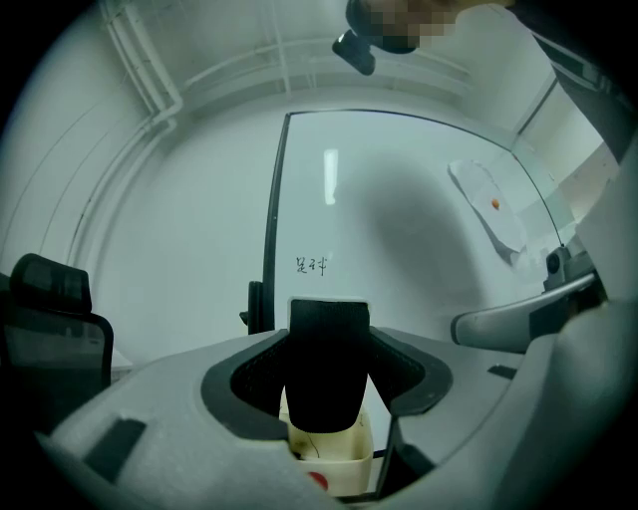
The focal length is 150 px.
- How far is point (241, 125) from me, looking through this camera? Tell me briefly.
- It's about 0.404 m away.
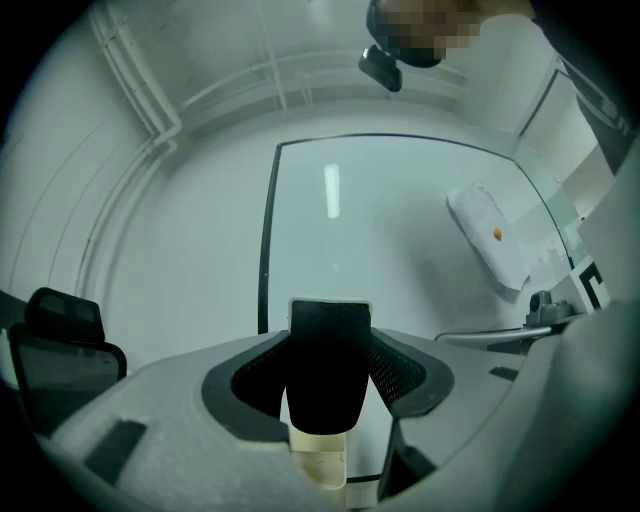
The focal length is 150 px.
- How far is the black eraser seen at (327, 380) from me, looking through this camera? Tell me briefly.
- It's about 0.081 m away.
